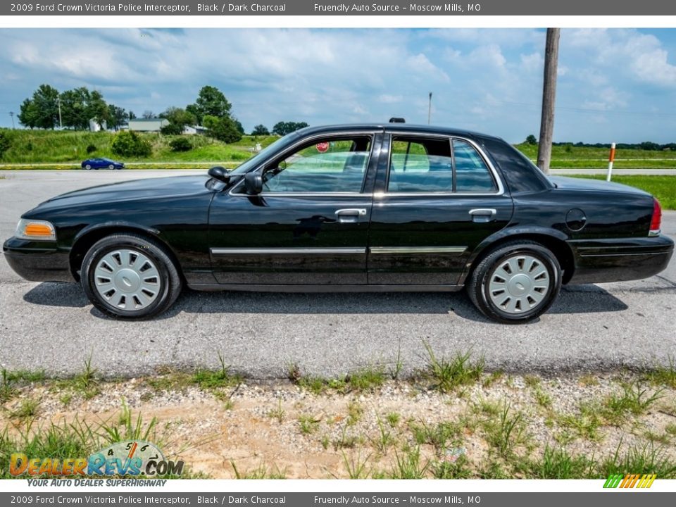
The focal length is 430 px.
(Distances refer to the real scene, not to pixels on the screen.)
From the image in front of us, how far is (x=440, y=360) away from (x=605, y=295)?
7.57 feet

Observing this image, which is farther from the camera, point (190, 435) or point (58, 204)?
point (58, 204)

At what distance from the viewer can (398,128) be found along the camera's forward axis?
3531 millimetres

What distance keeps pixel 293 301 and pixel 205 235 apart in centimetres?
103

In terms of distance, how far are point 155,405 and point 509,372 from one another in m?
2.22

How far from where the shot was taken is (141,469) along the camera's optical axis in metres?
2.01

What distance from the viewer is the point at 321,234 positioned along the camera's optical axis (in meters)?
3.35

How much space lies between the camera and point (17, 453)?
6.61ft

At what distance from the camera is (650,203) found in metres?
3.53

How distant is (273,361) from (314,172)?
151 centimetres

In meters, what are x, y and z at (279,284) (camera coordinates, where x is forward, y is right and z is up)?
(3.50, -0.47, -0.25)

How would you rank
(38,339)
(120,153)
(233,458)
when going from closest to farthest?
(233,458) → (38,339) → (120,153)

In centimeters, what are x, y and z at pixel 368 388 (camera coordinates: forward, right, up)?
(267, 19, -83)

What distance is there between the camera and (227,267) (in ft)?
11.3

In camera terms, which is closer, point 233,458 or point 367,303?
point 233,458

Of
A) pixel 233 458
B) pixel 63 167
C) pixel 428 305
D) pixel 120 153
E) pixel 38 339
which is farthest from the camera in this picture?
pixel 120 153

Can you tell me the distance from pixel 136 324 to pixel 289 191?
63.5 inches

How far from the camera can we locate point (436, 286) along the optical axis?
3.57 metres

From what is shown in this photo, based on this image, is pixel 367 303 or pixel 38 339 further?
pixel 367 303

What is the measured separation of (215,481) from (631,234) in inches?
138

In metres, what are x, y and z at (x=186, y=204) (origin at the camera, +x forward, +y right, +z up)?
(3.37, -1.17, 0.38)

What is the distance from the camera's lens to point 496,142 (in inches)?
140

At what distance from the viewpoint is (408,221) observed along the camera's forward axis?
11.0 feet
